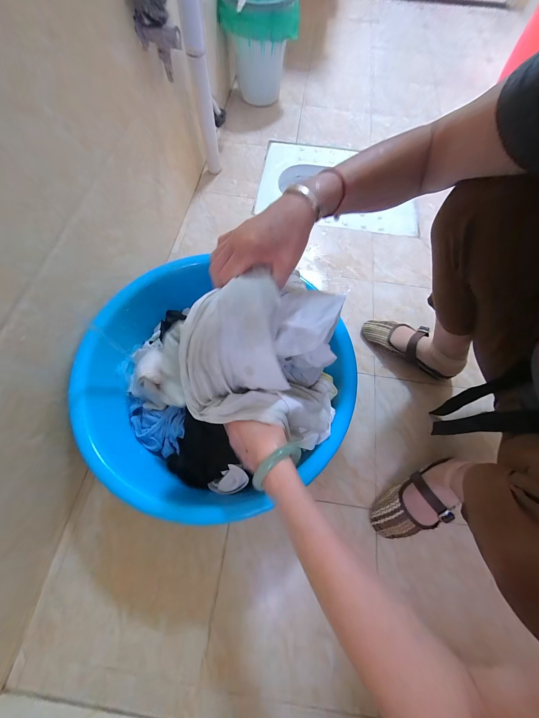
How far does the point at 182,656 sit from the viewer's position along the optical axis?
16.44 inches

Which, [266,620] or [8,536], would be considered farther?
[266,620]

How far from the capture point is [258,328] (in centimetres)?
26.7

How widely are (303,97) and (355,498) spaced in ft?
4.821

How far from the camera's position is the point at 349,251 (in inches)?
31.40

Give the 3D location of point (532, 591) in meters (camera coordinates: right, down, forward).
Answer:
(0.187, 0.165, 0.175)

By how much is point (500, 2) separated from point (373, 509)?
2724mm

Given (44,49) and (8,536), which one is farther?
(8,536)

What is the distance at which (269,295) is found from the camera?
0.275 m

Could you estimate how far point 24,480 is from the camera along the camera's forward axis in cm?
37.7

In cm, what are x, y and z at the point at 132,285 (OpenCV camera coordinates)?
(-27.4, -14.7, 49.3)

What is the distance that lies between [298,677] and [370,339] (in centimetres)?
66.8

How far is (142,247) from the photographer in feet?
1.911

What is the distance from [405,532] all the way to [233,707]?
397mm

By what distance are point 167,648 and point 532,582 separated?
549 mm

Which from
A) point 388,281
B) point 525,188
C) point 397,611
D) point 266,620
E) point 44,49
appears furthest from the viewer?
point 388,281

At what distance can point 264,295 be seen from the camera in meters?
0.272

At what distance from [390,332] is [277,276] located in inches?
17.80

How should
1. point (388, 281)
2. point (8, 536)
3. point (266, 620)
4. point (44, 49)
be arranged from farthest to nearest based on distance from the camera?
point (388, 281), point (266, 620), point (8, 536), point (44, 49)

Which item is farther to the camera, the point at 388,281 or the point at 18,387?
the point at 388,281

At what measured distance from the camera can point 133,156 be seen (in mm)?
520

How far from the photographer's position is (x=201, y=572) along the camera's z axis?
1.498ft

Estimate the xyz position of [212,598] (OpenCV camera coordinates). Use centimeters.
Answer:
(-10.3, 43.4, 44.7)
